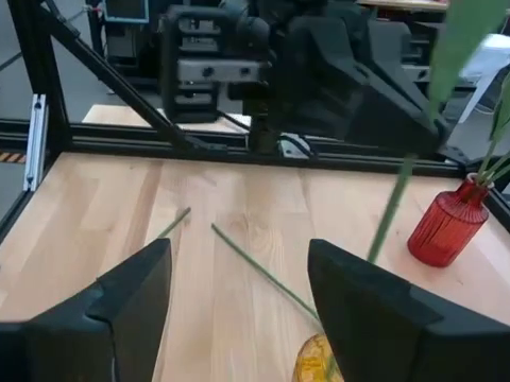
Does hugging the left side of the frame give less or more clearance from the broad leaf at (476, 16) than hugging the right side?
More
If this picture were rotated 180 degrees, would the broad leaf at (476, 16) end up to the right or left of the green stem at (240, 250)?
Left
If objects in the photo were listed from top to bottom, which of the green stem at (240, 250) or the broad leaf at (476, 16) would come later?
The green stem
